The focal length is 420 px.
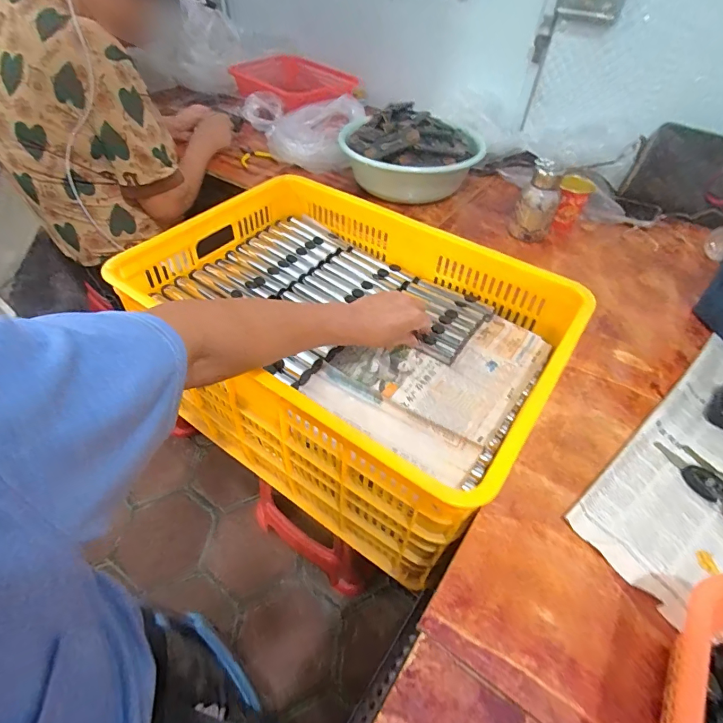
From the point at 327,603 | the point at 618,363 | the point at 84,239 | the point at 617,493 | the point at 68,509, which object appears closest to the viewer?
the point at 68,509

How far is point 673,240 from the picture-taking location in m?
0.827

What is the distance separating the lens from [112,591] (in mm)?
369

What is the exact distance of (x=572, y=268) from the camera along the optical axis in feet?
2.498

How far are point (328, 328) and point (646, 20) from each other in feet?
2.977

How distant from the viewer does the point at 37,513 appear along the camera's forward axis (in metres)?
0.200

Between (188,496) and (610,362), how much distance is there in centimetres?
102.3

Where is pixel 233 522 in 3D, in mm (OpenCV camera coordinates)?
(-333, 419, 1090)

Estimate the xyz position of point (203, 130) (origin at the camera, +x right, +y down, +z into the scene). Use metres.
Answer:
(-0.358, -0.521, 0.961)

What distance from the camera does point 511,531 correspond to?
439 millimetres

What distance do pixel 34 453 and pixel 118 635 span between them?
25.6 cm

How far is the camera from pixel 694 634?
0.315 m

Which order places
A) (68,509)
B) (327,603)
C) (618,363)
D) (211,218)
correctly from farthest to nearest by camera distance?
1. (327,603)
2. (211,218)
3. (618,363)
4. (68,509)

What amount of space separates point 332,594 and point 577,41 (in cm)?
133.3

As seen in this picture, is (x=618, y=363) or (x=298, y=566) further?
(x=298, y=566)

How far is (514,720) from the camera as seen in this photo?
1.122ft

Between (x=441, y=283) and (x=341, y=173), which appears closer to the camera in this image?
(x=441, y=283)

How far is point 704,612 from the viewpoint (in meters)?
0.322

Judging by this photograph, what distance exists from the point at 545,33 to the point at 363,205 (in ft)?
2.073

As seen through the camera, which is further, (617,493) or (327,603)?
(327,603)

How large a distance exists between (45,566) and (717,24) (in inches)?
47.83

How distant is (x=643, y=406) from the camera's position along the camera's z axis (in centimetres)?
55.6

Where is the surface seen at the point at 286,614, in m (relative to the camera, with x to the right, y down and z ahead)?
(-0.174, 0.584, 0.967)
